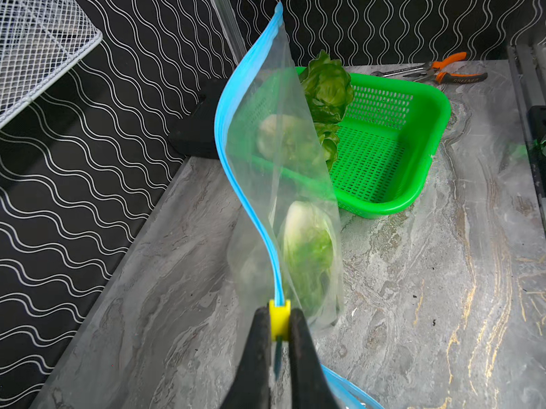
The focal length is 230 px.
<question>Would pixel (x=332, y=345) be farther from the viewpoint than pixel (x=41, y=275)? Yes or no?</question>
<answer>No</answer>
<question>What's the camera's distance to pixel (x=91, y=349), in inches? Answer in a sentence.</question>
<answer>Looking through the camera, pixel (x=91, y=349) is about 17.1 inches away.</answer>
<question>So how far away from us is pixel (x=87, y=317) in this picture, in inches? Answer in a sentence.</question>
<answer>Pixel (x=87, y=317) is at a depth of 18.8 inches.</answer>
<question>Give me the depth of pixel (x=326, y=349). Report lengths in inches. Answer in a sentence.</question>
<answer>From the lens, pixel (x=326, y=349) is about 13.1 inches away.</answer>
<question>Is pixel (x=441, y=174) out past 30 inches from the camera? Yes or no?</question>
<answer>No</answer>
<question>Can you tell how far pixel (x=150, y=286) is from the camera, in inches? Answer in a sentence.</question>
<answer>Along the camera's viewing axis, pixel (x=150, y=286) is 18.2 inches out.</answer>
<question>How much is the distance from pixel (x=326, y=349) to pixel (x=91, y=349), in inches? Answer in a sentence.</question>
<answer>distance from pixel (x=326, y=349) to pixel (x=91, y=349) is roughly 16.3 inches</answer>
